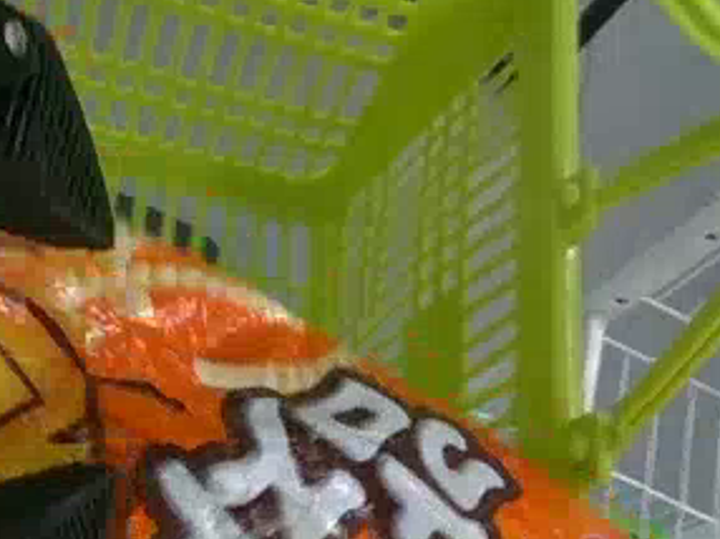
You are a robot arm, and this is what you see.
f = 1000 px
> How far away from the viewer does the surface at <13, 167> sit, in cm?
14.5
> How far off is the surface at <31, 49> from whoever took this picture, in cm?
14.9
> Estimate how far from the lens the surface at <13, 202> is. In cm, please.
15.2
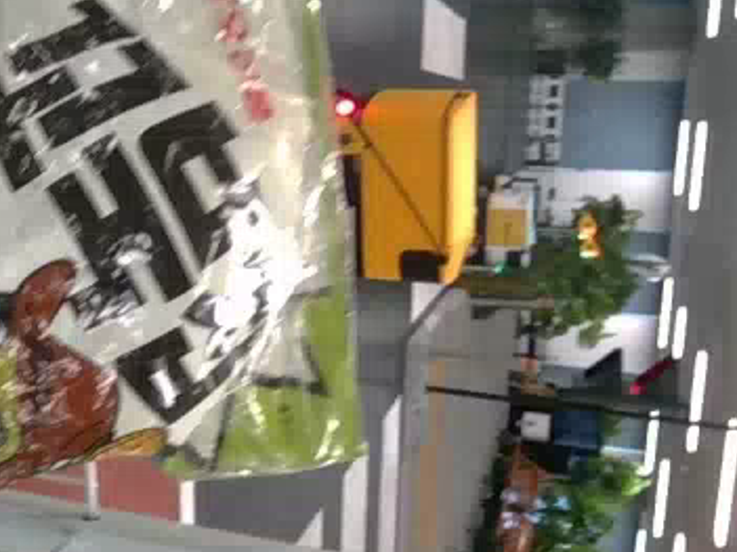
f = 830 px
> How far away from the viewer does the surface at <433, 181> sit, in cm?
314.4
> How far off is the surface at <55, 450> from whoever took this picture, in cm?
19.3
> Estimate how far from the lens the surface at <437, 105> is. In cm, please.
313.4
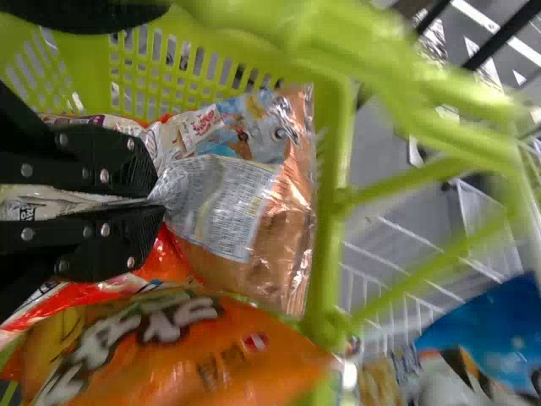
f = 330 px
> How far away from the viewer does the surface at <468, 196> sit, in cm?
181.7
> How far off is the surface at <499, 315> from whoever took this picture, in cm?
31.8
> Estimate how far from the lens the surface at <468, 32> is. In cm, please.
304.9
